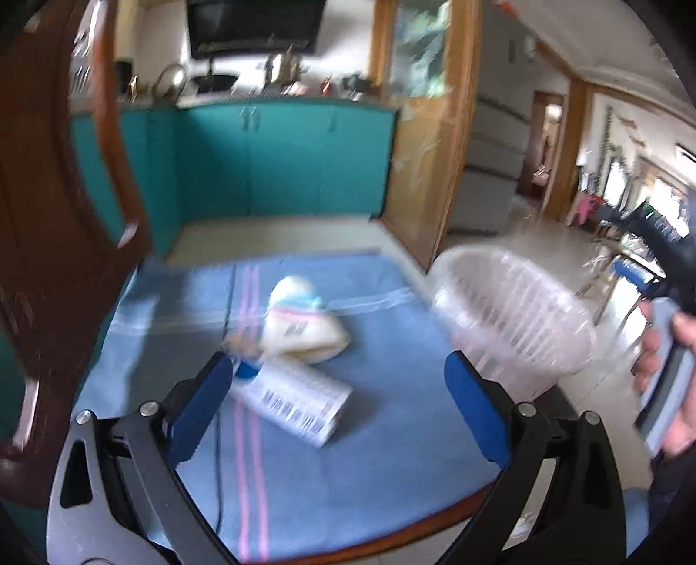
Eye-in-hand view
- Say how far point [459, 260] is from the white carton at [300, 402]. Give it in centimetres. Answer in JSON.
- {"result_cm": 33.1}
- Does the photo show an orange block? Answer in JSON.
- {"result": false}
- Is it point [438, 67] or the blue striped cloth at [339, 470] that's farther from the camera? Answer in JSON.
- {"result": "point [438, 67]"}
